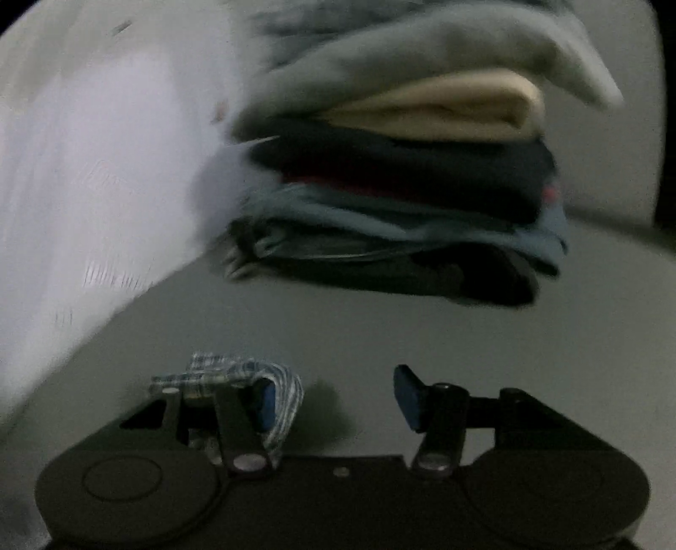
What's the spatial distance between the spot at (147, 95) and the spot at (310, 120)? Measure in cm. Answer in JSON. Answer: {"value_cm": 32.8}
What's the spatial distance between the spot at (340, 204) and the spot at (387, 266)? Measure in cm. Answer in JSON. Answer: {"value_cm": 6.9}
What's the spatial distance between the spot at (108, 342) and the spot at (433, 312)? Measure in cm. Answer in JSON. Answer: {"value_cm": 39.3}
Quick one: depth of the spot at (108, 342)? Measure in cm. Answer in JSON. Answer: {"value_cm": 32.6}
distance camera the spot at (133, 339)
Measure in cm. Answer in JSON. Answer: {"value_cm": 32.1}
